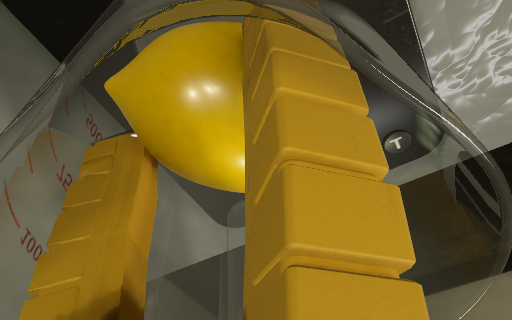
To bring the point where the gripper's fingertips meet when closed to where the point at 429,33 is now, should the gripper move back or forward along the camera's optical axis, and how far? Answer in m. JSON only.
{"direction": "forward", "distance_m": 0.086}

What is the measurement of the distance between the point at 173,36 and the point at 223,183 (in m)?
0.05

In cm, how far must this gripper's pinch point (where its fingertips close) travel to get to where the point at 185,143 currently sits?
2.7

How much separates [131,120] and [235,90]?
0.122ft

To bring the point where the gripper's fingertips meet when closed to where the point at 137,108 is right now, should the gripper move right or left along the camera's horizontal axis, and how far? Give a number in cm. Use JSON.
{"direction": "left", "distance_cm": 2.9}

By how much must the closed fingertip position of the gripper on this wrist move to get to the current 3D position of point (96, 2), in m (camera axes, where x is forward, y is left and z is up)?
(0.047, 0.068, 0.064)

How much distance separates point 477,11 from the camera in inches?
8.64

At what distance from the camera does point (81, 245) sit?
10.4cm

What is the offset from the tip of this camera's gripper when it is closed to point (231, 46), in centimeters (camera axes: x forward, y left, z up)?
(-2.3, 0.0, 2.3)

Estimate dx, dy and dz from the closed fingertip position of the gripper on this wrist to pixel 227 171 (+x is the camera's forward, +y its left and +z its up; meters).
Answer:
(-0.018, 0.002, -0.014)

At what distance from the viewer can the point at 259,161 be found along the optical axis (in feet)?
0.21

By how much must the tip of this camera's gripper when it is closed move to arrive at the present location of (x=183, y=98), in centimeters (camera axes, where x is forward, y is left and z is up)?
(-2.6, 1.4, 0.7)

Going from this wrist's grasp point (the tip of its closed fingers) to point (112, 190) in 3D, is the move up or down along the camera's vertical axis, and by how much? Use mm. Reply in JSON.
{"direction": "down", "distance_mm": 20}

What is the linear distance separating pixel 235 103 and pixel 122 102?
39 mm

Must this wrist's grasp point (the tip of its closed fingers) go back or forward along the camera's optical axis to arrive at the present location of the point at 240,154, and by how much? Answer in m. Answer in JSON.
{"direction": "back", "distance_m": 0.022}

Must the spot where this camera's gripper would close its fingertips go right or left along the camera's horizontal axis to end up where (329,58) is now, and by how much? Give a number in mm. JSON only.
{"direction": "right", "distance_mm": 21}

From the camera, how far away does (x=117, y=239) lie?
0.345ft

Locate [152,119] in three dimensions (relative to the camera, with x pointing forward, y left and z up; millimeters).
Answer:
(120, 31, 12)

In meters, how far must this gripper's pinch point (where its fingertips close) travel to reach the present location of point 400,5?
0.12

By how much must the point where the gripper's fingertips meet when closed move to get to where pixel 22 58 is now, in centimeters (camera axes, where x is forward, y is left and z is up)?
(8.3, 12.4, 4.6)
